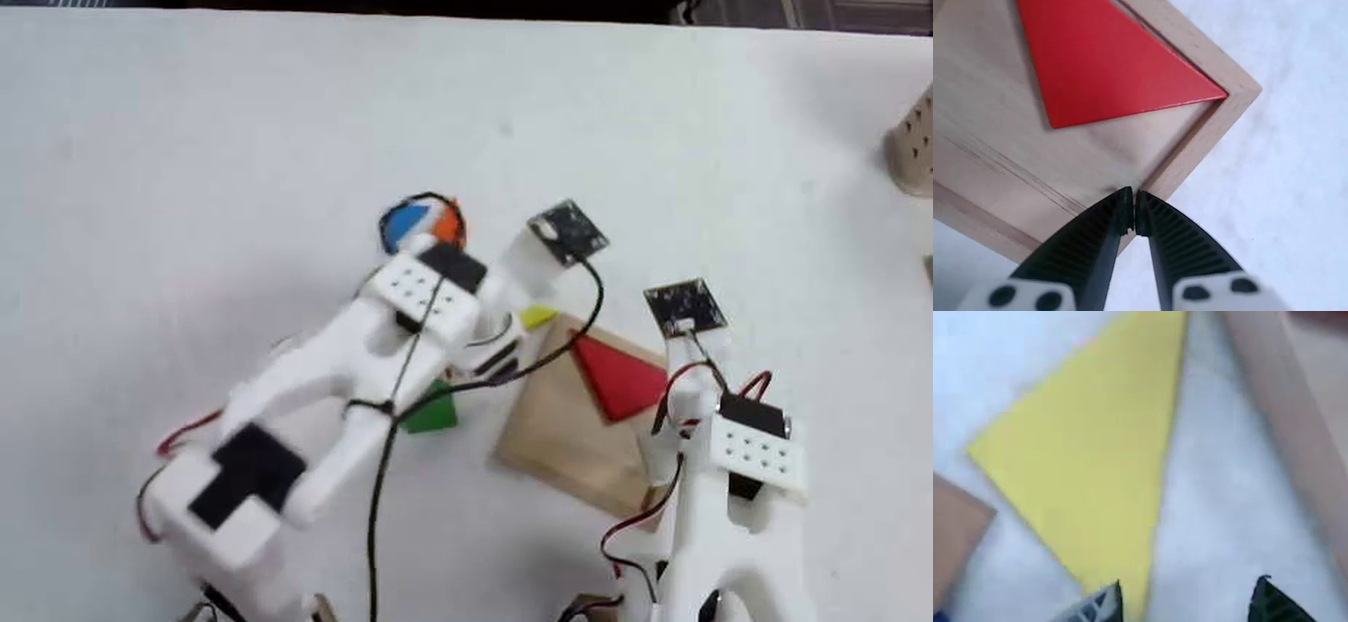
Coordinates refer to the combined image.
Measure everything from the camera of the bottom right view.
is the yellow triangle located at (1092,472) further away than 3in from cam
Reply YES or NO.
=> YES
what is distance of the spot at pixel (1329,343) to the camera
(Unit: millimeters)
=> Looks like 127mm.
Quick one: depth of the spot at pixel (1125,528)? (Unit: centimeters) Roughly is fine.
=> I'd say 14cm.
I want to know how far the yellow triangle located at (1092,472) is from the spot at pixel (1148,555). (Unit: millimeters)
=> Close to 27mm.
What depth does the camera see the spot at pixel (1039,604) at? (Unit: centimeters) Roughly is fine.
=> Estimated at 15cm.
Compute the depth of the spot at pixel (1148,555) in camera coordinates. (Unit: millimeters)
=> The spot at pixel (1148,555) sits about 142mm away.
